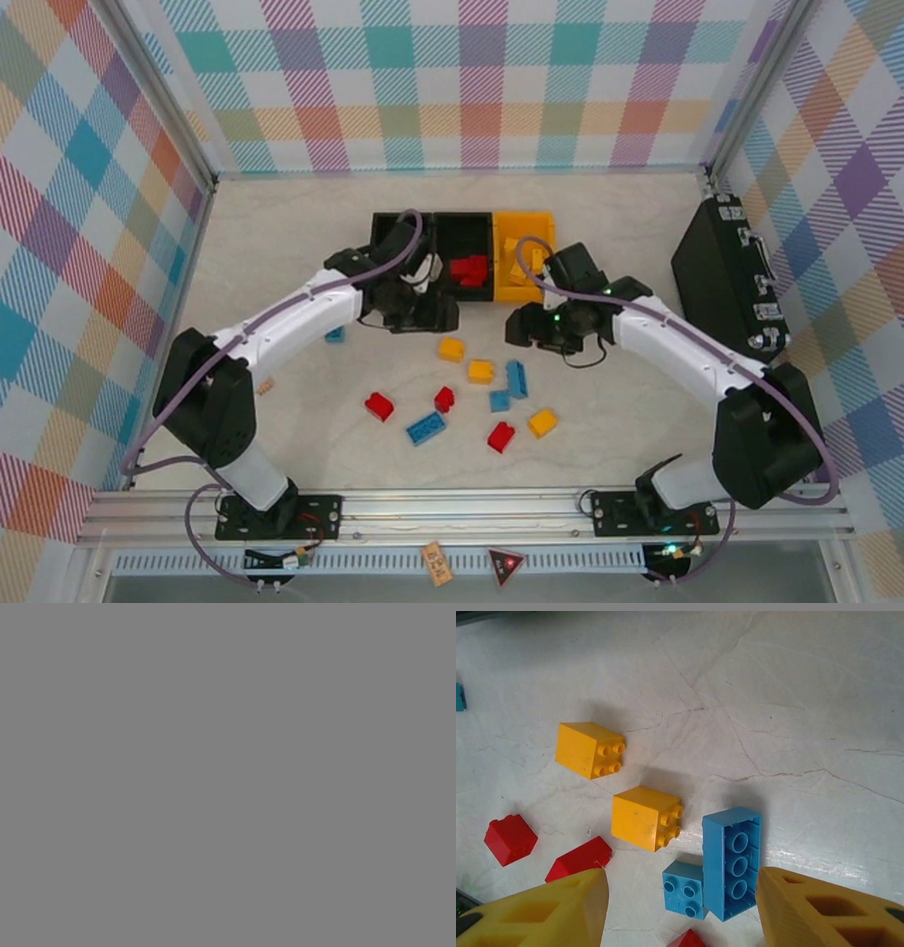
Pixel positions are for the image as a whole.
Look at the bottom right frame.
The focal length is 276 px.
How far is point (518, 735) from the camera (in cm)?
28.1
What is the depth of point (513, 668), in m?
0.264
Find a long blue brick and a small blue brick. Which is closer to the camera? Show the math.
Long blue brick: at (732, 863), depth ~ 16.4 cm
Small blue brick: at (685, 889), depth ~ 19.4 cm
Comparison: 16.4 < 19.4
Closer to the camera: long blue brick
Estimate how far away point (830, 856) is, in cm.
16.4
